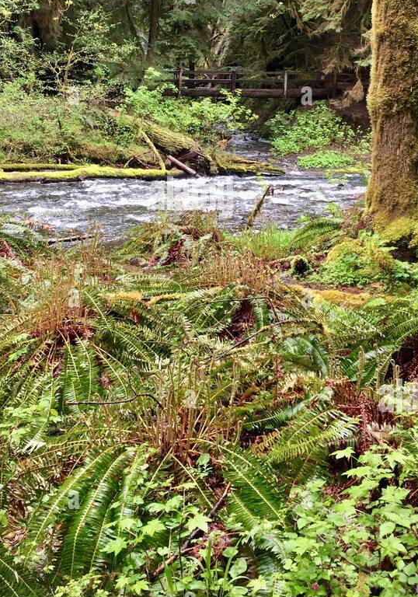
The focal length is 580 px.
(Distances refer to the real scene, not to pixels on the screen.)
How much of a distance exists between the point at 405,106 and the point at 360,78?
1471 cm

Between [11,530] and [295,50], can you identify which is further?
[295,50]

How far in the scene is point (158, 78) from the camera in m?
20.1

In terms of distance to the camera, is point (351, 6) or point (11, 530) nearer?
point (11, 530)

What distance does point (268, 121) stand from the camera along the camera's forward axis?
2152cm

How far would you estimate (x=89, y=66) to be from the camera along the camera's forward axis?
738 inches

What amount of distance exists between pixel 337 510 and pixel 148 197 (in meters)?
9.28

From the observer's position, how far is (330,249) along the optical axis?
229 inches

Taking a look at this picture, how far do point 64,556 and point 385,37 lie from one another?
507cm

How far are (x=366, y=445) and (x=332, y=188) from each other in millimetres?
9811

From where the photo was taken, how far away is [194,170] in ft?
46.8

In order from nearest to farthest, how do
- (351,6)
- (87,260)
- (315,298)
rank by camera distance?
(315,298) < (87,260) < (351,6)

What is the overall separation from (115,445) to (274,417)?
2.73 ft

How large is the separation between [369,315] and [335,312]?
0.22m

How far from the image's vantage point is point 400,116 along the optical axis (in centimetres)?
530

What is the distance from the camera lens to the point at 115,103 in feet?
57.2

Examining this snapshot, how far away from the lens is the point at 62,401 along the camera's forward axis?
11.2 feet

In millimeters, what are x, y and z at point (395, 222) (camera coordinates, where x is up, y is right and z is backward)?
(711, 1717, -5377)

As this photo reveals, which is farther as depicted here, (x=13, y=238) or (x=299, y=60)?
(x=299, y=60)

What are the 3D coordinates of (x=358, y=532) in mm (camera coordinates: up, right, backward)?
(-801, 517, -2146)

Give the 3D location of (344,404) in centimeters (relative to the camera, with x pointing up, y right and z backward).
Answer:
(-54, 70, -312)

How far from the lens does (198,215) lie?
741 cm

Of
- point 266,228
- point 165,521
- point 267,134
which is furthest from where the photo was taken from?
point 267,134
